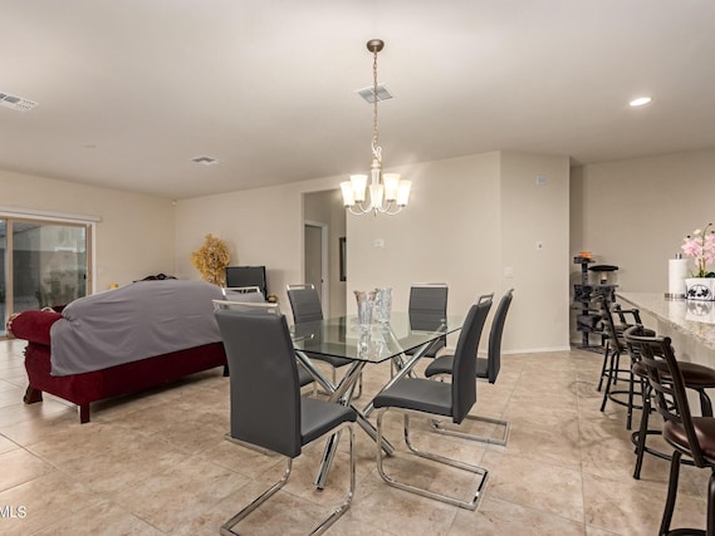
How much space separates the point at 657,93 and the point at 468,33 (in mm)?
2073

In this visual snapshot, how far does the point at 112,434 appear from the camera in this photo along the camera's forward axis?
2.64 m

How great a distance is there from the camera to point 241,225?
7383 mm

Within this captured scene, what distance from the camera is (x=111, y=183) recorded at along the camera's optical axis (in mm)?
6704

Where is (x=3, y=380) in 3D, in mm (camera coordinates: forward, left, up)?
(3810, 3546, -1131)

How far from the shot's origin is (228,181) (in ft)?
21.7

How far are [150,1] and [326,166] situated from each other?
365 centimetres

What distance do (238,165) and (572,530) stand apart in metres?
5.35

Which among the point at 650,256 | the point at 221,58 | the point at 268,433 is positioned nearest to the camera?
the point at 268,433

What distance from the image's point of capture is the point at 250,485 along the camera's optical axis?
2.07m

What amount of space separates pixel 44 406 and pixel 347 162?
14.0ft

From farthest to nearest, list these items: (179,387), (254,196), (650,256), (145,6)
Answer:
(254,196) → (650,256) → (179,387) → (145,6)

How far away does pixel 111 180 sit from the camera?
6.43 metres

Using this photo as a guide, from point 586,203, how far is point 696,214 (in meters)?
1.22

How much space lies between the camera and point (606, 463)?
2.35 metres

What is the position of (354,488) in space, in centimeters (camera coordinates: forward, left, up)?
(203, 2, -113)

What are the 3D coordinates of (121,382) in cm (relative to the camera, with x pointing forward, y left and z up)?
(306, 188, -91)

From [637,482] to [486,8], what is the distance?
2.71 meters

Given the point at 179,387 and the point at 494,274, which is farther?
the point at 494,274

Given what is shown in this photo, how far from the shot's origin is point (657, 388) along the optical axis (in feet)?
4.96

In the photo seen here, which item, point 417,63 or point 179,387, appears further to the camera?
point 179,387

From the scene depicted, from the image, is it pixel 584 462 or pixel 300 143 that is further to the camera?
pixel 300 143

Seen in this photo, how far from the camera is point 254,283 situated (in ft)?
22.7
